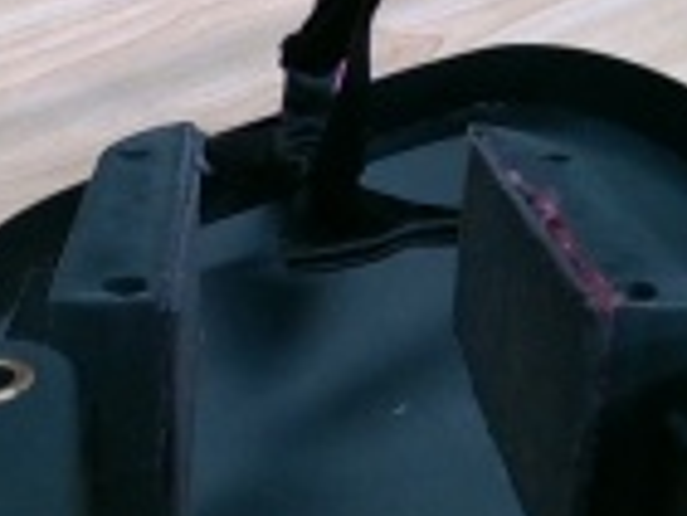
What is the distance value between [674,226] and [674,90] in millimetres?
49

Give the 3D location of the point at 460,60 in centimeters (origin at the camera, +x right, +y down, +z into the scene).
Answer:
(4.0, -7.0, 37.4)

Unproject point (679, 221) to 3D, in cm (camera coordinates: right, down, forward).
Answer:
(11.6, -1.4, 38.5)

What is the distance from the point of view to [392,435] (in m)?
0.306

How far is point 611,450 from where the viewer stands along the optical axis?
8.1 cm

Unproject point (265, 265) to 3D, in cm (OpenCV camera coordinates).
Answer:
(-2.5, 0.2, 33.4)

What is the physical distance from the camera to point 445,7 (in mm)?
444

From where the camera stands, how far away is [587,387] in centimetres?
8.0

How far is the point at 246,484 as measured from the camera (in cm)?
28.8

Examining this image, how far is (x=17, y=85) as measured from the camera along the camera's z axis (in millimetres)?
368

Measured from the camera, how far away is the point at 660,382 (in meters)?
0.079

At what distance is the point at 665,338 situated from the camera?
78 millimetres

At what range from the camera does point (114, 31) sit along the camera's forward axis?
15.56 inches
